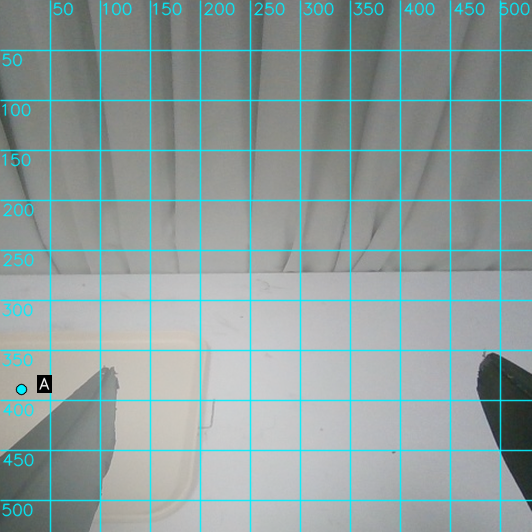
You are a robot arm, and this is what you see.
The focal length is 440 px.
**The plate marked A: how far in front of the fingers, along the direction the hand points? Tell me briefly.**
Roughly 0.251 m.

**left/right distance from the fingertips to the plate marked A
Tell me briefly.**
From here, 0.236 m to the left.

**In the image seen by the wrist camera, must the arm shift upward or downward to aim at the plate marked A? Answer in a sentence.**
That's a move down.

